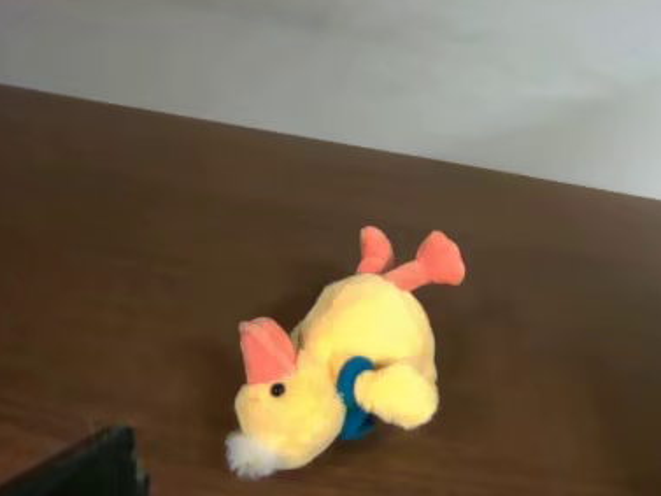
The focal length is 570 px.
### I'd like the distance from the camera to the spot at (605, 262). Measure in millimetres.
454 millimetres

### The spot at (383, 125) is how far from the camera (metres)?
0.601 metres

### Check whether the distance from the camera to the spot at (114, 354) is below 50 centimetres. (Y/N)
Y

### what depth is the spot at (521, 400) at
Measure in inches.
12.5 inches

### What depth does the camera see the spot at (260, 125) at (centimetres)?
63.4 centimetres

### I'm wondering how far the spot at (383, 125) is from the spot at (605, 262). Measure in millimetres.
270 millimetres

